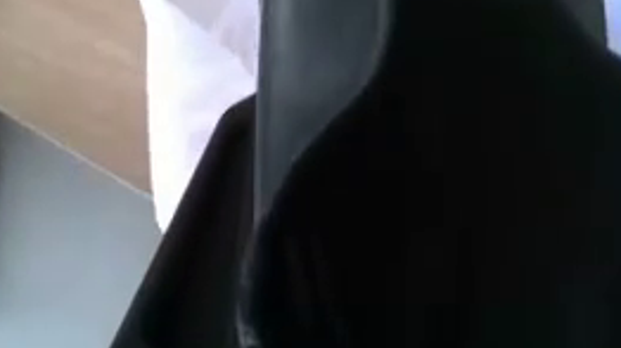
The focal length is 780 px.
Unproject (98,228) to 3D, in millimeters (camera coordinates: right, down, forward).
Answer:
(-431, 110, 1581)

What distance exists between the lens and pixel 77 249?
63.15 inches

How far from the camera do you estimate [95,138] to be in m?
0.585

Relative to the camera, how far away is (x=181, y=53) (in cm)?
32.4

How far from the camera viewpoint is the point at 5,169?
1.782 meters

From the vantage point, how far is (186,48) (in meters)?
0.325

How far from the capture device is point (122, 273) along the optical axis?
4.988ft

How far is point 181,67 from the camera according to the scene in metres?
0.324

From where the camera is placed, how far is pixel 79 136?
1.963 ft

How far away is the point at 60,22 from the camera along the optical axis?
0.643m
